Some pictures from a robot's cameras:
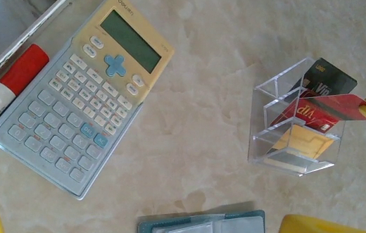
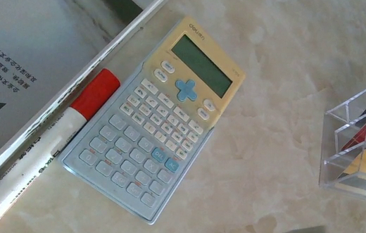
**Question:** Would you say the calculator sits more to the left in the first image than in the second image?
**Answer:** yes

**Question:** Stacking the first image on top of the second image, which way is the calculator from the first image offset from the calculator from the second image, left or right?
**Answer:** left

